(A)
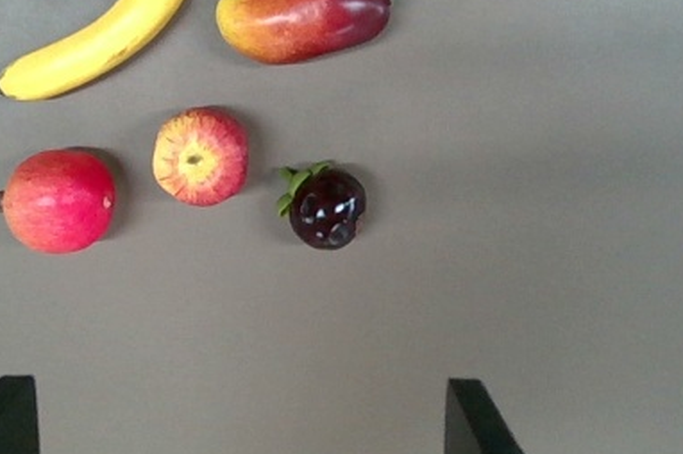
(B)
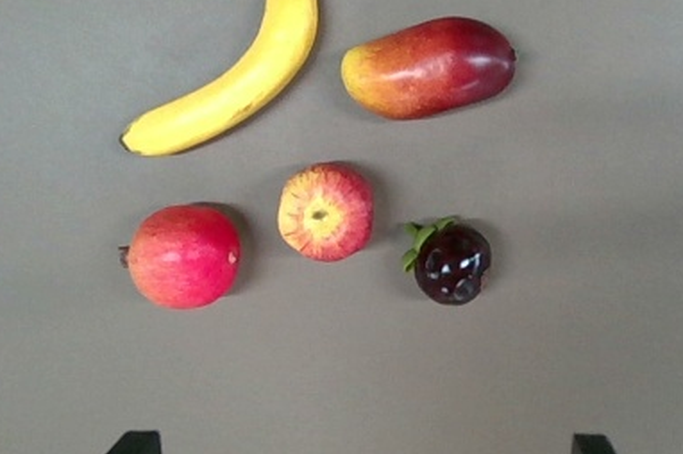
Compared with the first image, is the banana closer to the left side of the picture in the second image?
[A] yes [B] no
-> [B]
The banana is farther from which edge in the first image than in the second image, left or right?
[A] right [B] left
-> [A]
